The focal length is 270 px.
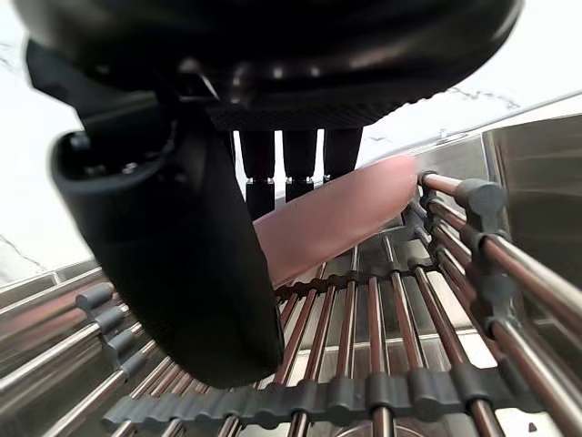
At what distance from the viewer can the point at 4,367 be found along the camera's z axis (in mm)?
144

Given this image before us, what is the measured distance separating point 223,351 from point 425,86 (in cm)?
7.9

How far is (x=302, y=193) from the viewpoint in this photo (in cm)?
15.2

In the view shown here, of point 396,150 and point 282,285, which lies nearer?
point 282,285

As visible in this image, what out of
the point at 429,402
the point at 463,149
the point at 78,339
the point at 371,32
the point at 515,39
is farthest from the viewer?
the point at 515,39

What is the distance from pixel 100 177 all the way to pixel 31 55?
0.026 m

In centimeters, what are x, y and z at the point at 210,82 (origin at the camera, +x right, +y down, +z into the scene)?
(-1.7, -2.8, 5.5)

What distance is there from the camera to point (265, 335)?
79mm

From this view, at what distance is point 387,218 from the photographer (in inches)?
4.97

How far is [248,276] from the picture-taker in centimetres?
6.9

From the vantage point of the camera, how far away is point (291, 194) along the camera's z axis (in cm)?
15.1

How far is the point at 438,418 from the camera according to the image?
72 millimetres

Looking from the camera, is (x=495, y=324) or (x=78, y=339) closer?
(x=495, y=324)

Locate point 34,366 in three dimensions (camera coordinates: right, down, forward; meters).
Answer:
(-0.115, 0.063, 0.120)

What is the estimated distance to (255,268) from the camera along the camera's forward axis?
7.3 cm

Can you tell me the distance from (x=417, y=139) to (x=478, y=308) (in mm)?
370

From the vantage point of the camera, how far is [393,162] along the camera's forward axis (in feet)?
0.420

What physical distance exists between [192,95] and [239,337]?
0.191 ft

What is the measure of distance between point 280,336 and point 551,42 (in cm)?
48.8

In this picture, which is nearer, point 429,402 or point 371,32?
point 371,32

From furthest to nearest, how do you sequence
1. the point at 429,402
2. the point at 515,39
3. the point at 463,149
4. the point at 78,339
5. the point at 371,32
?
the point at 515,39
the point at 463,149
the point at 78,339
the point at 429,402
the point at 371,32

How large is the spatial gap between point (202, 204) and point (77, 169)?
0.078 ft

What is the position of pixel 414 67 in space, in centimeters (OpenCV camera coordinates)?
(2.3, -3.0, 5.4)
